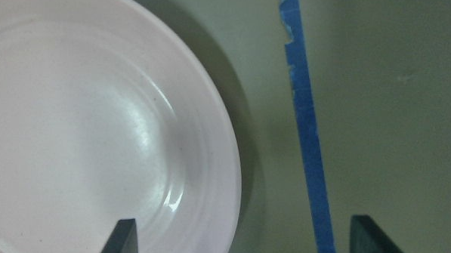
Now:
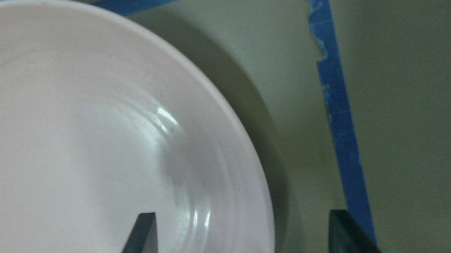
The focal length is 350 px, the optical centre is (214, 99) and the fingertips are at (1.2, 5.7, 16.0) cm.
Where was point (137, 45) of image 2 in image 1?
[129, 20]
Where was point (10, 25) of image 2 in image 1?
out of view
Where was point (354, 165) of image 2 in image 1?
[312, 135]
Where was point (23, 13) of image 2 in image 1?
out of view
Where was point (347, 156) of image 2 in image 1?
[307, 128]
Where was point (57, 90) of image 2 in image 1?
[50, 58]
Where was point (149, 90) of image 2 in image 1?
[137, 62]
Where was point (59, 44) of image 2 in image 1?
[56, 15]
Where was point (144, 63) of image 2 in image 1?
[134, 37]
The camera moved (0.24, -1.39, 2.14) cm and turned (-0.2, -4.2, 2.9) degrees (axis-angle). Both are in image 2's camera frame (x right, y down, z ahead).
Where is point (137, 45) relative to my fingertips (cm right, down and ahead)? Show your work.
In image 1: (129, 20)
Lens distortion: small
Corrected for the turn = (129, 20) rotated by (0.2, 4.2, -2.9) degrees = (152, 24)
Disparity in y = 24 - 45 = -21 px
Pixels from centre = 24 - 99 = -75 px
Depth = (focal length * move down - pixels from centre * move ahead) / disparity = (350 * (-1.39) - (-75) * 2.14) / (-21) = (-486.5 - (-160.5)) / (-21) = -326 / (-21) = 15.5 cm
Right of the camera = (x - centre x) * depth / focal length = (137 - 214) * 15.5 / 350 = -3.4 cm
Down from the camera = (y - centre y) * depth / focal length = (45 - 99) * 15.5 / 350 = -2.4 cm
From the fingertips = (right, down, depth) - fingertips = (-3.4, -2.4, 15.5) - (1.2, 5.7, 16.0) = (-4.6, -8.1, -0.5) cm
Would the fingertips close on that exact spot? no
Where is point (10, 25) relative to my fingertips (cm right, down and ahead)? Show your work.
In image 1: out of view, so can't triangulate
Estimated depth ≈ 15.4 cm
Right of the camera = (x - centre x) * depth / focal length = (10 - 214) * 15.4 / 350 = -9.0 cm
Down from the camera = (y - centre y) * depth / focal length = (25 - 99) * 15.4 / 350 = -3.3 cm
From the fingertips = (right, down, depth) - fingertips = (-9.0, -3.3, 15.4) - (1.2, 5.7, 16.0) = (-10.2, -9.0, -0.6) cm
Would the fingertips close on that exact spot? no
